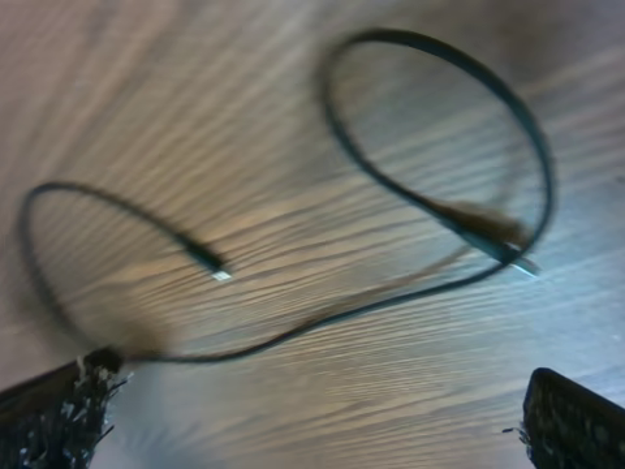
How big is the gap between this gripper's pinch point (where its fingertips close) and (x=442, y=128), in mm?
130

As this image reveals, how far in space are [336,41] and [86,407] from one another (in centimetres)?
15.7

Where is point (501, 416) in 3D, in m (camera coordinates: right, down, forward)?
(0.123, 0.117, 0.269)

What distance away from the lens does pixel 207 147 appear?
224mm

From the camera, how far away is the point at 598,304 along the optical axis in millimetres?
205

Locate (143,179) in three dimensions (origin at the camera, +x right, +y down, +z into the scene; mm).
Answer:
(-99, -33, 249)

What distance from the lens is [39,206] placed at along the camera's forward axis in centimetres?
29.1

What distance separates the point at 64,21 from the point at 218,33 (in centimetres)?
8.4

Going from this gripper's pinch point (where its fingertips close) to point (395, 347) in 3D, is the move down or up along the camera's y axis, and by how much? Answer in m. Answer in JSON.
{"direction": "down", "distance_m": 0.036}

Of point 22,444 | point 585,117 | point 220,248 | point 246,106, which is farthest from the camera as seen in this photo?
point 220,248

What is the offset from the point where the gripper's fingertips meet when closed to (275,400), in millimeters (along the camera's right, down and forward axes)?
(-31, 97, 240)

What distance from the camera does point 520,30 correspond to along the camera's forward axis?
154 millimetres

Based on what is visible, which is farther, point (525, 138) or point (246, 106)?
point (246, 106)

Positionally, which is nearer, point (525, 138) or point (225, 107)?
point (525, 138)

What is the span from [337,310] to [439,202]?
97 millimetres

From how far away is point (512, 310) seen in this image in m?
0.223

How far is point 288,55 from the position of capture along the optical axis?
18.5 cm

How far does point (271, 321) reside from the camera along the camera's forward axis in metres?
0.284

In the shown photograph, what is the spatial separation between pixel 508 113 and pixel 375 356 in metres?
0.169

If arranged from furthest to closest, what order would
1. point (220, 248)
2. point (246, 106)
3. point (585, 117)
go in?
1. point (220, 248)
2. point (246, 106)
3. point (585, 117)

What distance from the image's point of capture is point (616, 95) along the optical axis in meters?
0.155

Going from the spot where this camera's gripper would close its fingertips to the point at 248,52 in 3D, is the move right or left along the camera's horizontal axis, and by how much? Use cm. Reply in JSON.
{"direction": "left", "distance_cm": 3.1}

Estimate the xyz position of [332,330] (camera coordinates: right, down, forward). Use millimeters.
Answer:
(13, 61, 271)

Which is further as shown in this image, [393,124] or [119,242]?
[119,242]

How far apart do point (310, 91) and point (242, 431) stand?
311 mm

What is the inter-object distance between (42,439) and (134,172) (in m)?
0.199

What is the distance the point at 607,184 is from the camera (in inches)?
6.84
